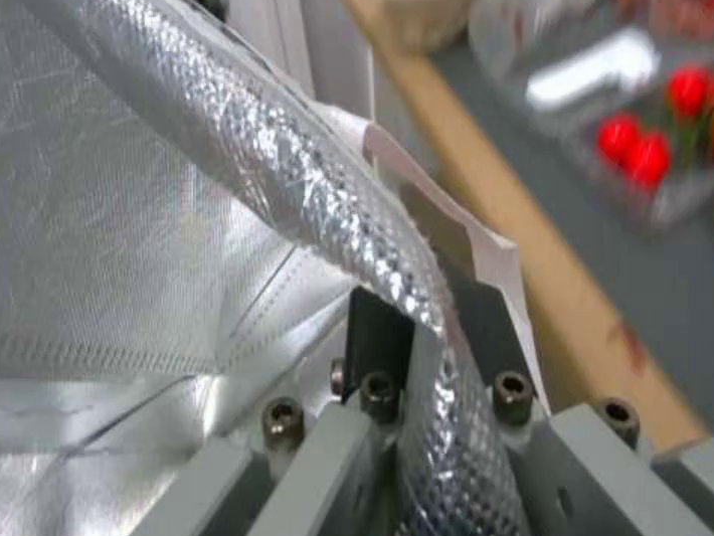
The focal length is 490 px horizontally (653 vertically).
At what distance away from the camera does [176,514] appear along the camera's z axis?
0.07 m

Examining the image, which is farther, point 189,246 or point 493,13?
point 493,13

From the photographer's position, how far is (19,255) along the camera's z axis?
19.2cm

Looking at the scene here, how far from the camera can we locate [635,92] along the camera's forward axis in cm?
40.3

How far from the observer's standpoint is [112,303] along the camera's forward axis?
8.30 inches

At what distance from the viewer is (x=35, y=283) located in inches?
7.79

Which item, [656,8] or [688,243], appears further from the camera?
[656,8]

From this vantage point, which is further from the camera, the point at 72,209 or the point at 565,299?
the point at 565,299

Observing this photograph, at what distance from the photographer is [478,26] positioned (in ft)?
1.48

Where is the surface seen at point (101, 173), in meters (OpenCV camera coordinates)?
(-0.102, -0.028, 0.195)

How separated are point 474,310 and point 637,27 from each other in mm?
454

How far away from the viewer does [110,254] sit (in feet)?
0.67

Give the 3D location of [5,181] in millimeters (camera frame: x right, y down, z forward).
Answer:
(-132, -24, 185)

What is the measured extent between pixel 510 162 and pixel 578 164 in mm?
52

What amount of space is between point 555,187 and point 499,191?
0.04 meters

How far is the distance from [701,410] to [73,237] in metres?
0.30

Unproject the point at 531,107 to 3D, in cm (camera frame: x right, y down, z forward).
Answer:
(15.4, -10.6, 42.0)

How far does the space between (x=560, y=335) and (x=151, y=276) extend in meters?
0.23

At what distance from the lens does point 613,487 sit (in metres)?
0.07

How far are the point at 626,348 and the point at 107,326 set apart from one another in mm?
272

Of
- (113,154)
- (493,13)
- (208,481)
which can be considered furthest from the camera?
(493,13)

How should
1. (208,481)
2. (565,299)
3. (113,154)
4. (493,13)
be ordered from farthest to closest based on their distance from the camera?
(493,13), (565,299), (113,154), (208,481)

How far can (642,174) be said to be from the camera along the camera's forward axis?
0.33 m
